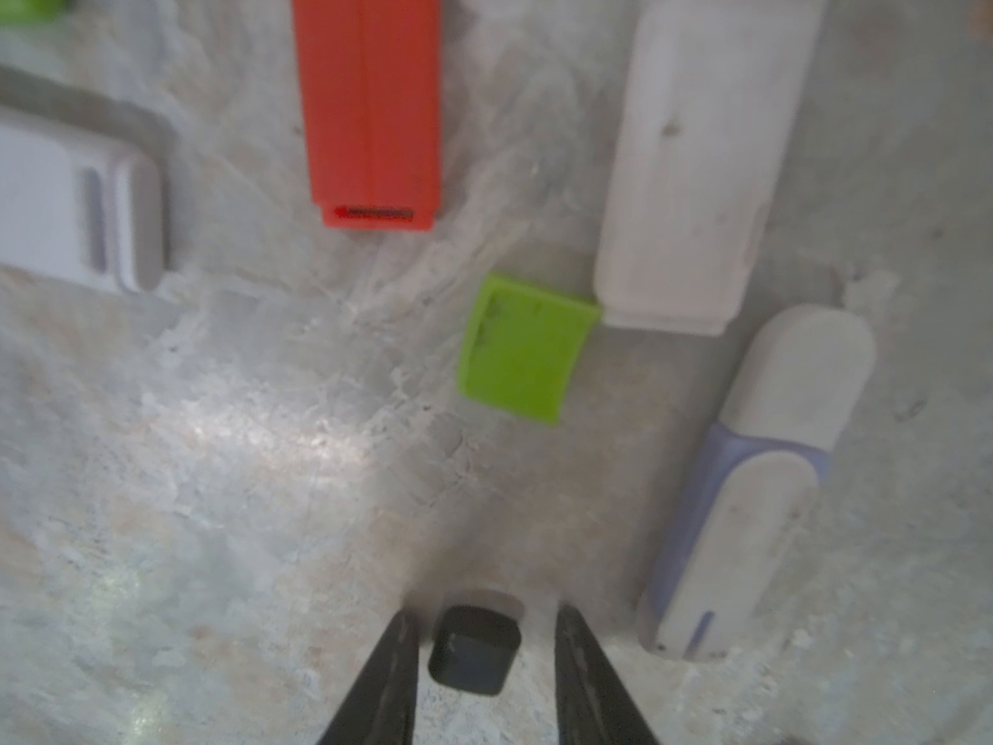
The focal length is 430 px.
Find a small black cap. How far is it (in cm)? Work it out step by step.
Location: (473, 653)
Edge pixels: (433, 638), (513, 660)
Apparent size = sqrt((513 - 433)**2 + (660 - 638)**2) = 83 px
Real size ~ 1.7 cm
Distance from the camera = focal length * real size / apparent size = 430 * 1.7 / 83 = 8.8 cm
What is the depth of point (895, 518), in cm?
8.9
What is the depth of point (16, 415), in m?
0.081
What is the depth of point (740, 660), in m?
0.104
